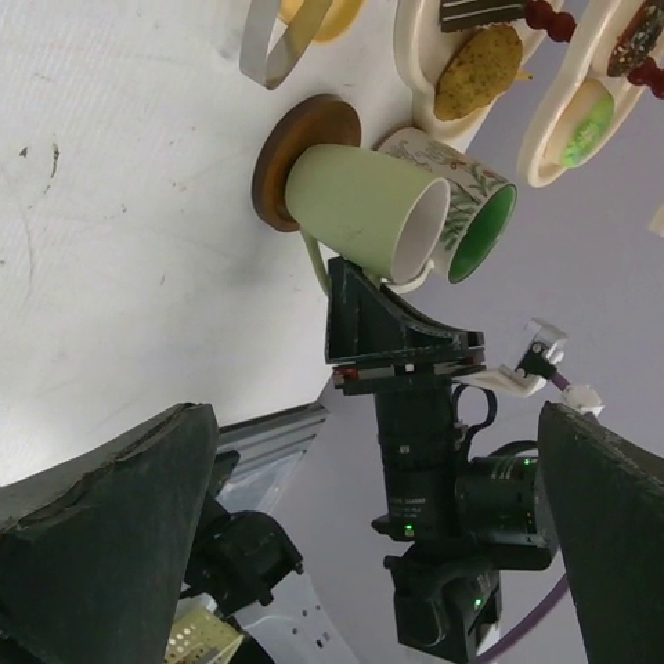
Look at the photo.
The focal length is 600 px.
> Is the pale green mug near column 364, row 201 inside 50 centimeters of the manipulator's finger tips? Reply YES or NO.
YES.
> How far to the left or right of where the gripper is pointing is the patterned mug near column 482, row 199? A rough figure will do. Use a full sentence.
I need to move sideways to line up with the patterned mug near column 482, row 199, and the move is 8 centimeters to the right.
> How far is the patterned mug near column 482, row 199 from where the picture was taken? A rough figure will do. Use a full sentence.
The distance between the lens and the patterned mug near column 482, row 199 is 49 centimeters.
